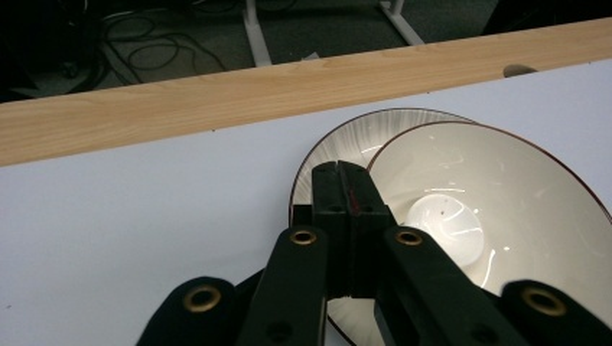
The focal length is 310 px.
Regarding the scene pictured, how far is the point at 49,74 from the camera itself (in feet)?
4.038

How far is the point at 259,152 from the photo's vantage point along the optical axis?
9.68 inches

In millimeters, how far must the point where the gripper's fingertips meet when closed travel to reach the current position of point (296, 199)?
78

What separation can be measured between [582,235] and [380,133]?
0.429ft

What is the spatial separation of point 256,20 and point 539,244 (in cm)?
149.6

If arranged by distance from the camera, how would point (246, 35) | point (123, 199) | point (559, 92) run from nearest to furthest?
point (123, 199) → point (559, 92) → point (246, 35)

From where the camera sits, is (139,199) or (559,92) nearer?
(139,199)

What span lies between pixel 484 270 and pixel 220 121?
238 mm

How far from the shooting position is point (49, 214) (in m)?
0.203

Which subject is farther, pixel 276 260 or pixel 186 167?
pixel 186 167

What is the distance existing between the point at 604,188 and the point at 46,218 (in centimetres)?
40.4

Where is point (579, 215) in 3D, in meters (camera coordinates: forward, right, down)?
(0.150, 0.132, 0.020)

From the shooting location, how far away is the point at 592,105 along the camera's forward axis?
0.300m

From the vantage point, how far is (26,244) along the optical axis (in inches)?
7.49

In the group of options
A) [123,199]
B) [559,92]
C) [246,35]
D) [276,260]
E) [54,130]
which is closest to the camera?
[276,260]

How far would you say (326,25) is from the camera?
5.122 ft

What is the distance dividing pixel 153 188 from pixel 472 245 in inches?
8.31

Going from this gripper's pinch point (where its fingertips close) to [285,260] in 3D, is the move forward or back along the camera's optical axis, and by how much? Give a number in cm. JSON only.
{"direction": "back", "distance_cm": 4.7}

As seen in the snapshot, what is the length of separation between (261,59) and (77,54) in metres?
0.780

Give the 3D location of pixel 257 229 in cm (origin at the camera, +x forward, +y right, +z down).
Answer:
(20.8, -3.2, 3.8)

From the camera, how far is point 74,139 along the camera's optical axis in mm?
268

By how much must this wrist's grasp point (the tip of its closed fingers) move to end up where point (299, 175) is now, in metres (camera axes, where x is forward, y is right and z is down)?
(0.083, -0.014, -0.006)

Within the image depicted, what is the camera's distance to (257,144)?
0.250 m

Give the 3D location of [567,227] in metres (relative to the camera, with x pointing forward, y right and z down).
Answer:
(0.153, 0.129, 0.026)

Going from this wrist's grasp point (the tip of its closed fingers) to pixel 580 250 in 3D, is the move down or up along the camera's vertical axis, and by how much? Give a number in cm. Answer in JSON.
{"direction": "down", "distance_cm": 2.9}

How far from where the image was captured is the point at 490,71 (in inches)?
14.30

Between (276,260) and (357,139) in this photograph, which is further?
(357,139)
